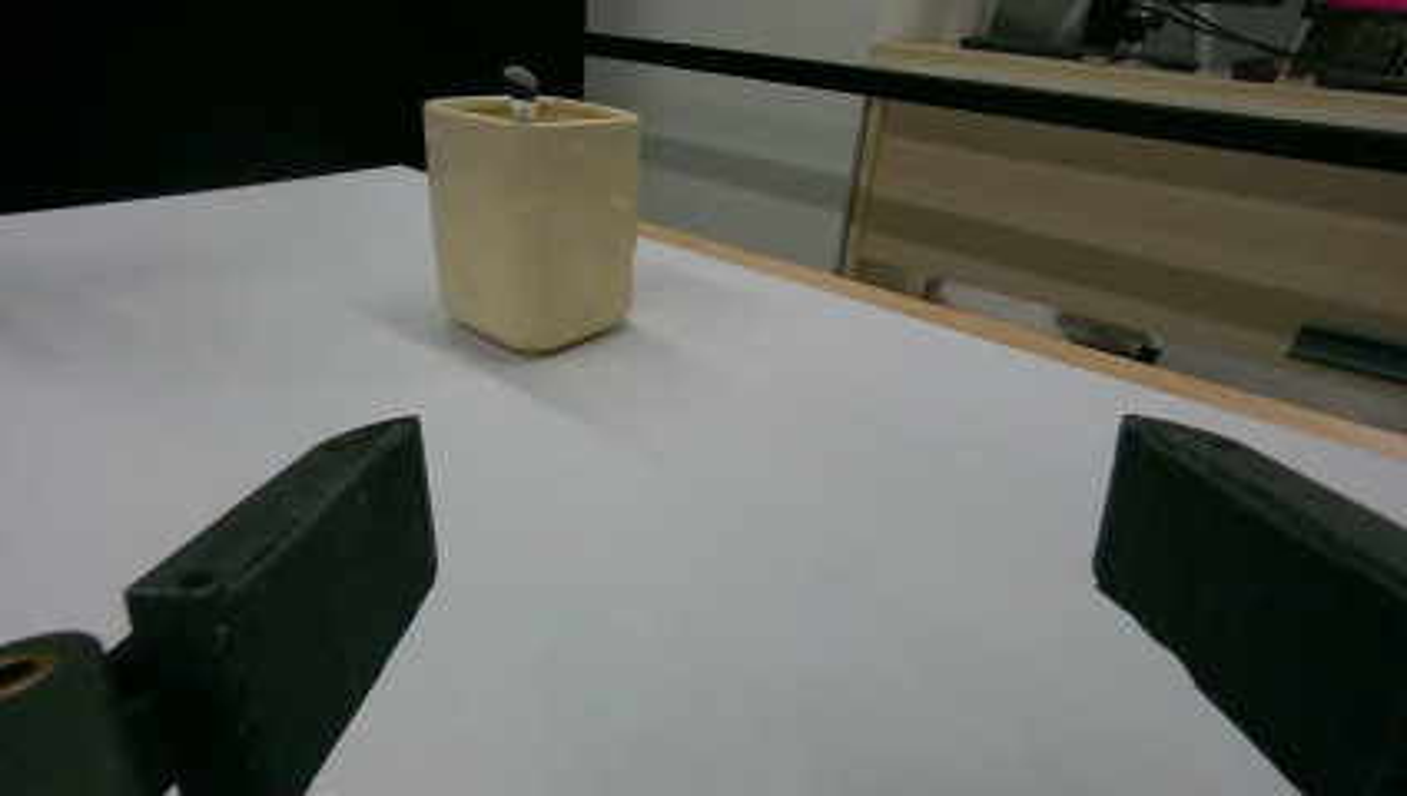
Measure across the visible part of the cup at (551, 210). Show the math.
Real size ≈ 9.8 cm
Opposite edges: (433, 210), (638, 210)
Size in pixels = 638 - 433 = 205 px
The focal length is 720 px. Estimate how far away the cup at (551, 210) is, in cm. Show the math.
Depth = focal length * real size / size in pixels = 720 * 9.8 / 205 = 34.4 cm
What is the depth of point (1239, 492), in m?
0.07
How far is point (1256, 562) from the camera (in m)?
0.07
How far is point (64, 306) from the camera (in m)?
0.36
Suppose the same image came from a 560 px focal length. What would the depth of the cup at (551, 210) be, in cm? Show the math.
Depth = focal length * real size / size in pixels = 560 * 9.8 / 205 = 26.8 cm
